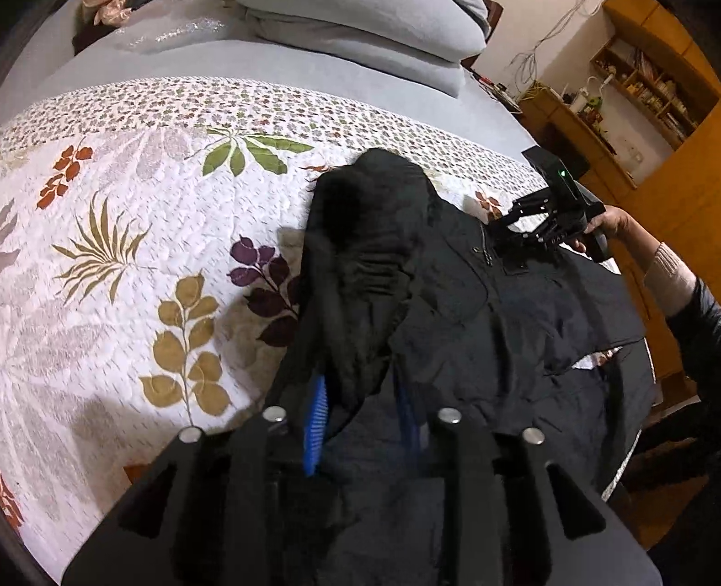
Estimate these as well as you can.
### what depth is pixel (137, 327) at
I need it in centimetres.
13.4

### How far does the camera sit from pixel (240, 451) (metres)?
0.061

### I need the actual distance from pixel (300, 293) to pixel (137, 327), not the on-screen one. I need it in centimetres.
11.7

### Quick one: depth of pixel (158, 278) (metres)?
0.156

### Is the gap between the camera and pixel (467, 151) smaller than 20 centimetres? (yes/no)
No.

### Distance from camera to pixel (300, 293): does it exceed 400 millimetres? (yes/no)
No.

